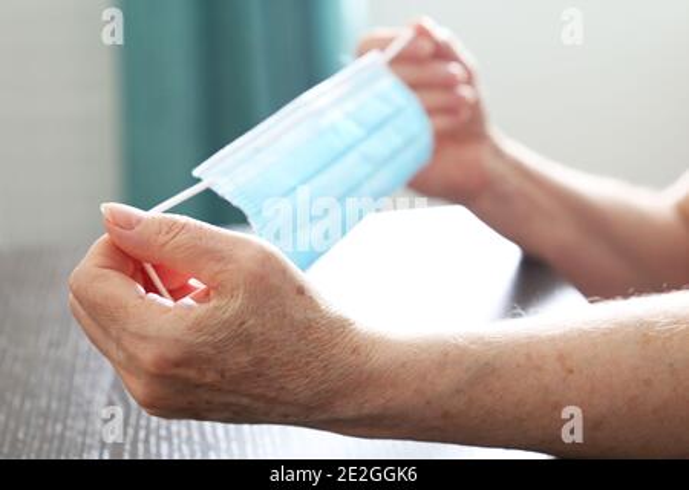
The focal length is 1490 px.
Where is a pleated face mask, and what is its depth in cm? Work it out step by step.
Pixel: (322, 158)
Opposite edges: (153, 210), (417, 100)
Size in pixels = sqrt((417 - 153)^2 + (210 - 100)^2) = 286 px
Actual size: about 15.5 cm
Distance from the camera = focal length * actual size / size in pixels = 1490 * 15.5 / 286 = 80.8 cm
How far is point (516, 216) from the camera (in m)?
1.01
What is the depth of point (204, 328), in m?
0.58
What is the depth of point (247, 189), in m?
0.72
